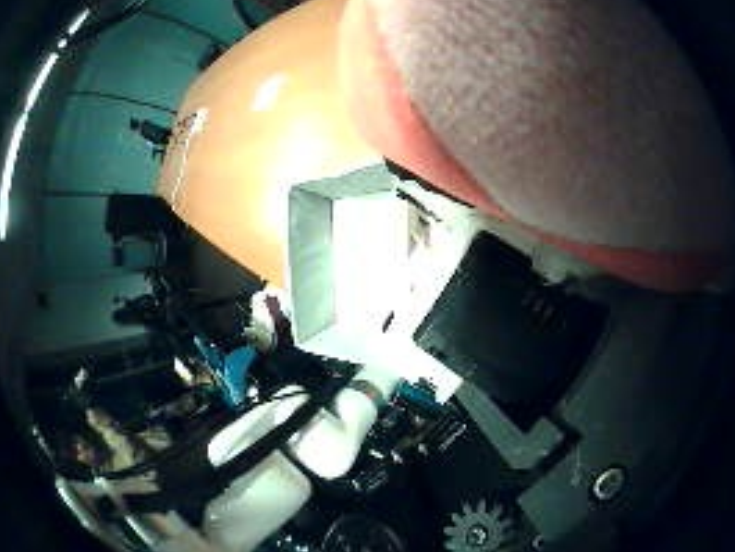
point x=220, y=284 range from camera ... 2.401 m
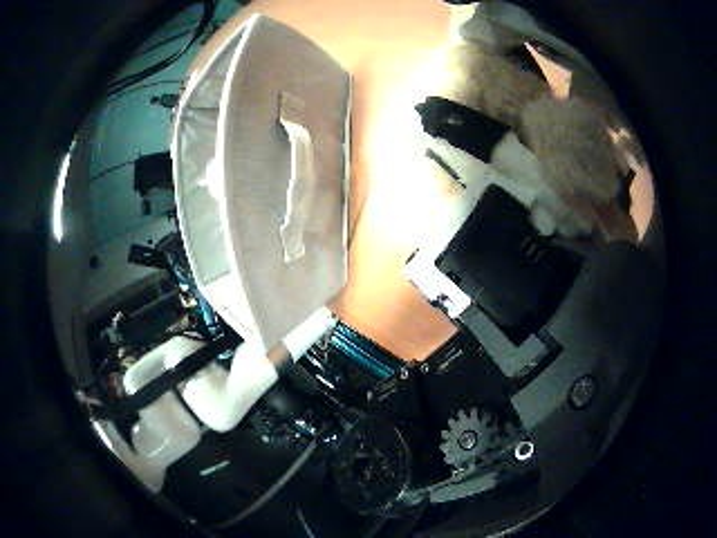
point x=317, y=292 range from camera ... 0.209 m
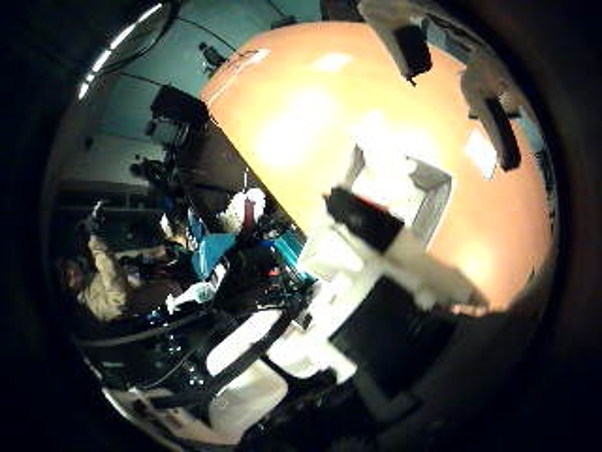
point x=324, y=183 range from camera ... 0.469 m
